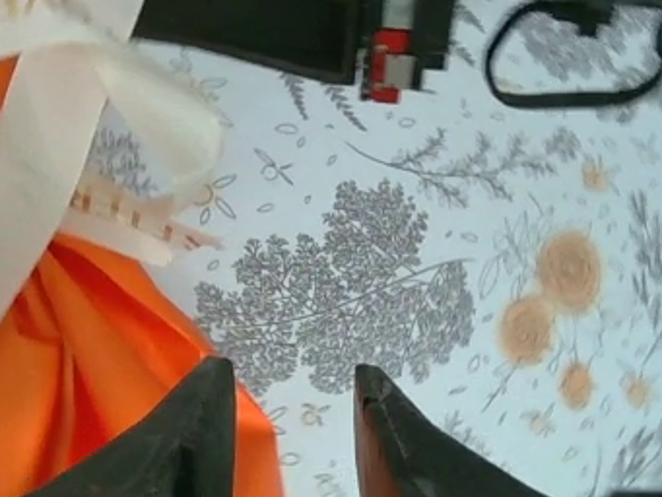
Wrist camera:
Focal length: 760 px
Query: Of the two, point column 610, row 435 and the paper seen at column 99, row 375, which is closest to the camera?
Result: The paper seen at column 99, row 375 is closest.
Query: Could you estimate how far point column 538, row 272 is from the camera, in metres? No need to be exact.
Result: Roughly 0.37 m.
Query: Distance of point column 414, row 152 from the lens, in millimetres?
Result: Roughly 347 mm.
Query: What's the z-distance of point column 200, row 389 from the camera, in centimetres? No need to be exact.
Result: Roughly 12 cm from the viewpoint.
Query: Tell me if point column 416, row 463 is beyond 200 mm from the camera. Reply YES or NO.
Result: NO
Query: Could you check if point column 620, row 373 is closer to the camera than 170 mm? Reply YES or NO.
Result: NO
